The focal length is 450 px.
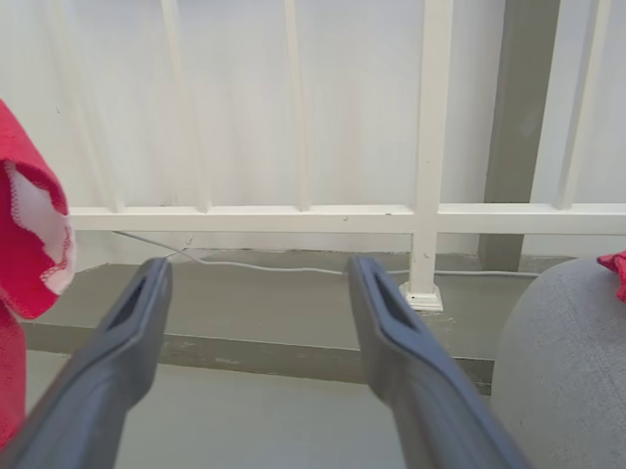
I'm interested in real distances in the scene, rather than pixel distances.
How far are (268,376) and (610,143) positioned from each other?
2.524ft

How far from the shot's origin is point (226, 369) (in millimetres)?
802

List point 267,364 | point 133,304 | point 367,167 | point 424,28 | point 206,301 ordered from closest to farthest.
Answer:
point 133,304, point 424,28, point 267,364, point 206,301, point 367,167

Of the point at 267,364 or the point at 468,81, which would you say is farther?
the point at 468,81

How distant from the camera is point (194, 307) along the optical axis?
2.835 feet

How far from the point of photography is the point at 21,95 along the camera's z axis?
81.5 cm

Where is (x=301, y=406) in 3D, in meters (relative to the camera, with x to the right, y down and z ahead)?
(-0.019, 0.282, 0.732)

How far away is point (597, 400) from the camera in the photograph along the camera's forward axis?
35.1cm

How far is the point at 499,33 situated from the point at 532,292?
586 millimetres

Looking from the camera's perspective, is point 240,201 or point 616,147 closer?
point 616,147

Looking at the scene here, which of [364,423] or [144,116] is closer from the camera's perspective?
[364,423]

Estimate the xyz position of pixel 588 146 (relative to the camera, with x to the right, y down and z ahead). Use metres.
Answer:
(0.518, -0.168, 0.915)

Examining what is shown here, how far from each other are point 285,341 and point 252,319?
93 mm

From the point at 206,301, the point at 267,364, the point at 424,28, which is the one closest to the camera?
the point at 424,28

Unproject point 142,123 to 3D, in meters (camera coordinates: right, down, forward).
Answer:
(-0.407, -0.269, 1.020)

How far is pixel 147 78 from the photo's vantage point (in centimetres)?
97.0

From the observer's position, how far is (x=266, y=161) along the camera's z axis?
3.381 ft

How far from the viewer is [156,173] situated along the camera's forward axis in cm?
107.6

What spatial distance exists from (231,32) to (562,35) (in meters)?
0.603

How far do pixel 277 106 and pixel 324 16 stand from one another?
7.85 inches

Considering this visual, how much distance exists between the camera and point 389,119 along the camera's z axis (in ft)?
3.132

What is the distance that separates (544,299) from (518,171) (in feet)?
1.648

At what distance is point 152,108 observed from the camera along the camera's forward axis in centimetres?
100.0
